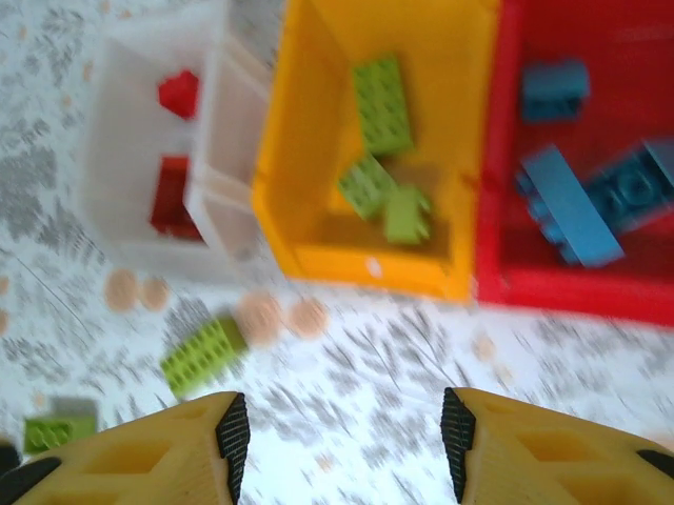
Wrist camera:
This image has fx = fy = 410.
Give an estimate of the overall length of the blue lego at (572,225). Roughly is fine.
0.07 m
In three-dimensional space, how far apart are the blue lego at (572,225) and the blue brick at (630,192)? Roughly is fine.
0.03 m
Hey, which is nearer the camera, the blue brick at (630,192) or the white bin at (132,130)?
The blue brick
